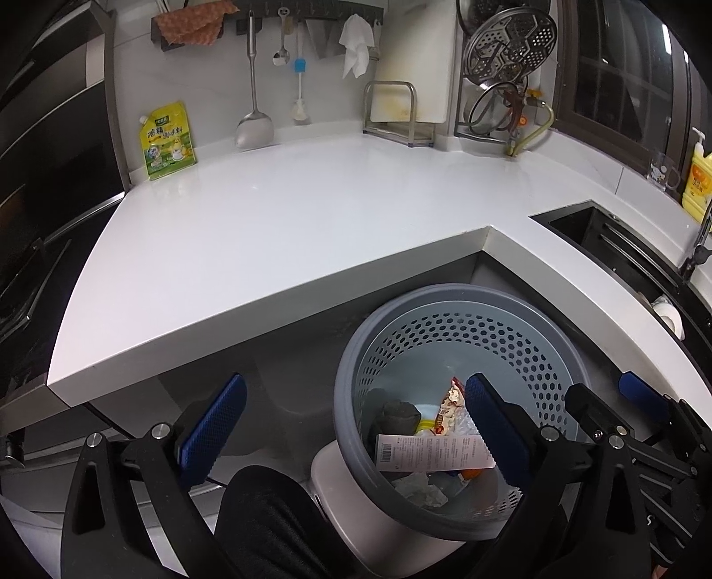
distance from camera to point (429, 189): 14.1 inches
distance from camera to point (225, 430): 3.3 inches
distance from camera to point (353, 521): 12.3 inches
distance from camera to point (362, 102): 26.0 inches
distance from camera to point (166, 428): 2.5 inches
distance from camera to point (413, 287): 12.0 inches
